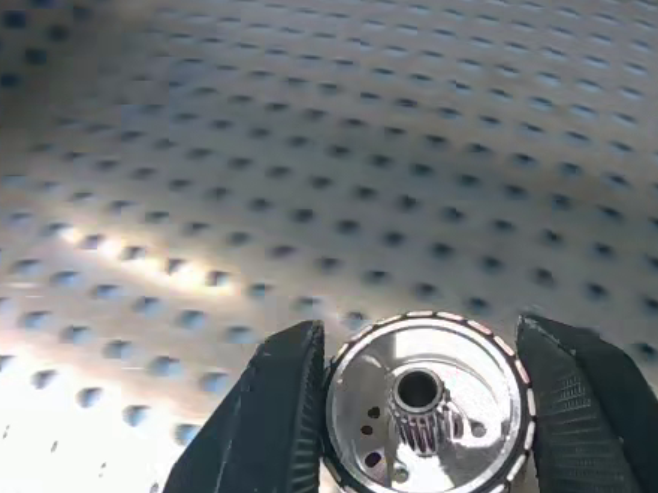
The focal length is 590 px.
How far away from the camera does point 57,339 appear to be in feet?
0.611

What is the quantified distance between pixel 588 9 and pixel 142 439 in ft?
0.853

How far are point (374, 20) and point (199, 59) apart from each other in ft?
0.271

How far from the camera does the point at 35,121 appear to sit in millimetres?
250

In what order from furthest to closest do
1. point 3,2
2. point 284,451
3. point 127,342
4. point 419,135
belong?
point 3,2, point 419,135, point 127,342, point 284,451

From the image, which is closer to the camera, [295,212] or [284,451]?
[284,451]

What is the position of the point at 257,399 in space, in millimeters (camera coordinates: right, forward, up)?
(-9, 76, -20)

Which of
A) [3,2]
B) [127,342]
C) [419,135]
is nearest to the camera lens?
[127,342]

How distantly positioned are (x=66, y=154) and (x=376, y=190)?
12.4 cm

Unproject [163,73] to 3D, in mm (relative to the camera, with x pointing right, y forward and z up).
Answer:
(-72, 265, 76)

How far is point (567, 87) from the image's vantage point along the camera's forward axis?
241mm

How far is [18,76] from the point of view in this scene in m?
0.264

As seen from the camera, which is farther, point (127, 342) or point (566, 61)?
point (566, 61)

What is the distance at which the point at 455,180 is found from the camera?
0.216m

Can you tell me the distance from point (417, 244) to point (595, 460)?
13.4cm

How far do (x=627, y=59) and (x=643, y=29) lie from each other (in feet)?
0.078

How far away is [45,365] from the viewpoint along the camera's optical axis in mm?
181

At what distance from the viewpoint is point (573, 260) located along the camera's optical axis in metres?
0.190

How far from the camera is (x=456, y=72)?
9.94 inches

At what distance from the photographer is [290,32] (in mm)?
278

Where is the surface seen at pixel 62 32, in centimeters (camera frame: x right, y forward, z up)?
(-12.4, 28.2, 10.0)

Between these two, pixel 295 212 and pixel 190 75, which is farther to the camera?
pixel 190 75

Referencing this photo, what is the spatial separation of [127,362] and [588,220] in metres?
0.157
